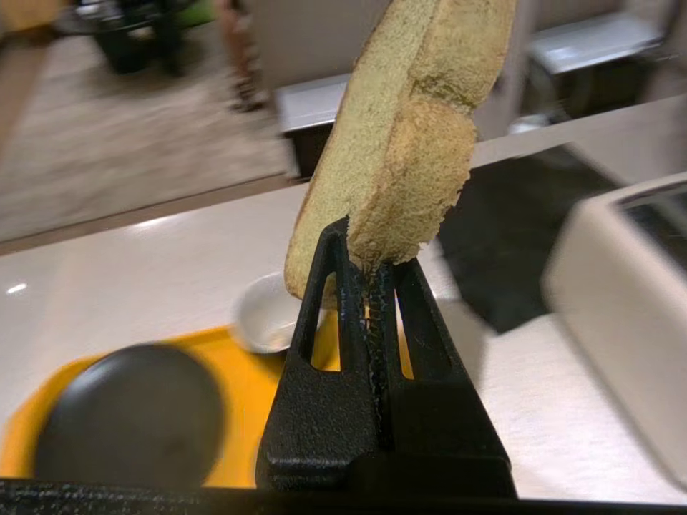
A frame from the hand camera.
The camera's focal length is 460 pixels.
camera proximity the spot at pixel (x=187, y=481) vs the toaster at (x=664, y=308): toaster at (x=664, y=308)
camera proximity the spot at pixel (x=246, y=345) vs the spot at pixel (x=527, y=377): spot at pixel (x=246, y=345)
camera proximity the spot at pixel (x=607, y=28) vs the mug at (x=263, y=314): mug at (x=263, y=314)
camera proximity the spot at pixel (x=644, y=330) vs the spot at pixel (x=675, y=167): spot at pixel (x=644, y=330)
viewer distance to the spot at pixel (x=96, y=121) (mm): 2383
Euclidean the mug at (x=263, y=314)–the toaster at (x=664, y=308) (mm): 321
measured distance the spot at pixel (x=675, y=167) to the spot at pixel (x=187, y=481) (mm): 695
